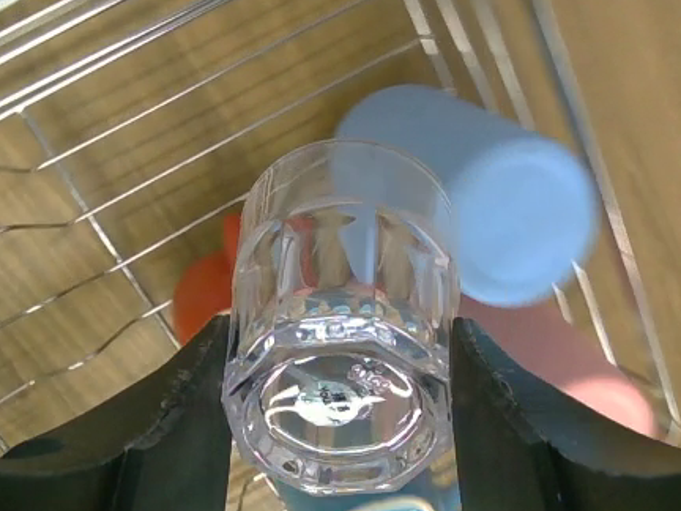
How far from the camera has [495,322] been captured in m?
0.284

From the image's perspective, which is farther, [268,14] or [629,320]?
[629,320]

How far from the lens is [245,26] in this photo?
1.082ft

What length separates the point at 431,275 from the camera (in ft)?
0.477

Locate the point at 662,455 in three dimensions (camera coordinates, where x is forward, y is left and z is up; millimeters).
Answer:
(72, -38, -24)

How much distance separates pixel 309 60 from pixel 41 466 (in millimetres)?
303

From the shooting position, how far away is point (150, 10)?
0.319 metres

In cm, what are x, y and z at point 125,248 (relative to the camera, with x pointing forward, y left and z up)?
(34.8, 12.1, 0.4)

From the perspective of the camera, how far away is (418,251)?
0.147m

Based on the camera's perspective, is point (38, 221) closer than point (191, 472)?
No

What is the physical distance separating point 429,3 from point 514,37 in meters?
0.055

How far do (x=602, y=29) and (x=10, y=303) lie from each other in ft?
1.251

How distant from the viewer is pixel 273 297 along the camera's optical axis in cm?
13.5

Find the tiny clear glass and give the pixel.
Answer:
[342, 297]

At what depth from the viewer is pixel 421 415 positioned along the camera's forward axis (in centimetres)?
13.3

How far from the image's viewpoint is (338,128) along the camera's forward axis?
343 mm

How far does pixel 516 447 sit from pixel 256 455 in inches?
2.61

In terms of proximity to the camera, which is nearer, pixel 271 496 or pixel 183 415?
pixel 183 415
